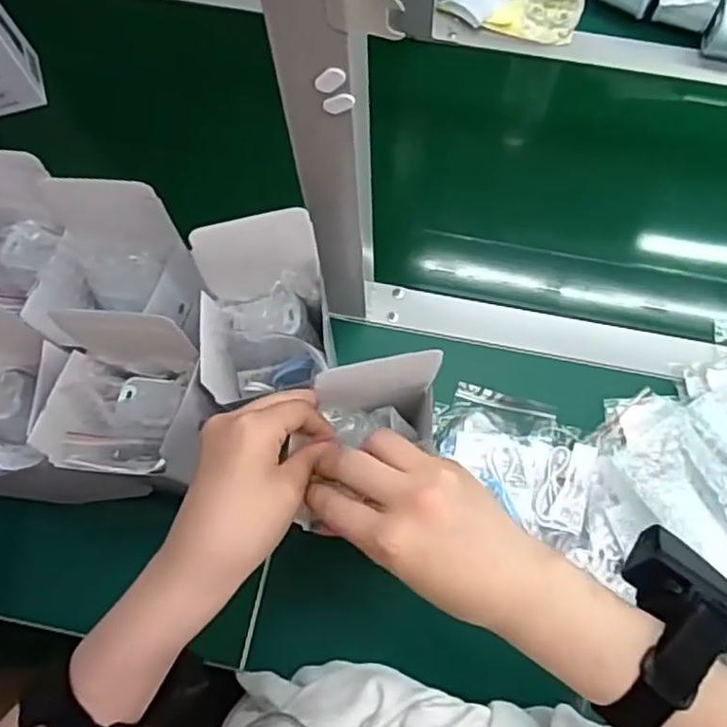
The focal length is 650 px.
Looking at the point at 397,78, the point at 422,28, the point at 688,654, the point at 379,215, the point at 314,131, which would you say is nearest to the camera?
the point at 688,654

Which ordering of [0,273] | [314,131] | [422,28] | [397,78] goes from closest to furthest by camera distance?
1. [314,131]
2. [0,273]
3. [422,28]
4. [397,78]

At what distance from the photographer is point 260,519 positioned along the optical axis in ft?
1.074

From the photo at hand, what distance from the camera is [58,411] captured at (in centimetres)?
39.9

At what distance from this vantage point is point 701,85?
2.355ft

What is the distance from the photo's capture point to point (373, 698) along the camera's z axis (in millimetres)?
391

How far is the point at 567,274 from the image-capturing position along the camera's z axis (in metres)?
0.622

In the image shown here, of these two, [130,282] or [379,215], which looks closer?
[130,282]

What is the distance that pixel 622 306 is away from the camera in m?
0.597

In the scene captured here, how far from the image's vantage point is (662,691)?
297 mm

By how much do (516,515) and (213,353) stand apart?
277mm

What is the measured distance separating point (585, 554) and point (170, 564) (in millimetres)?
331

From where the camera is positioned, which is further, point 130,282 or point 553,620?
point 130,282

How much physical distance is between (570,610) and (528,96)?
659 millimetres

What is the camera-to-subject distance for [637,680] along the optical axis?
0.301 m

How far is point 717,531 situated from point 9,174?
51.6cm

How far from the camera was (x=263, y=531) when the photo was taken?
12.94 inches

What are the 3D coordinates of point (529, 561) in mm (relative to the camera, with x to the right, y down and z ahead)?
(81, 95, 318)

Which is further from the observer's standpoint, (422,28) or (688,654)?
(422,28)

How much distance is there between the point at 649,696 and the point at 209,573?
0.686 ft

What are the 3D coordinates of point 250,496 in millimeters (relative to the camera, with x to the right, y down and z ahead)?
(-55, 64, 324)

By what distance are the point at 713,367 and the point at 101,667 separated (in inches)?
20.17

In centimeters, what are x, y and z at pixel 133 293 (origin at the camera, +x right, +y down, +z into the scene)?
(-15.4, -4.9, 44.0)
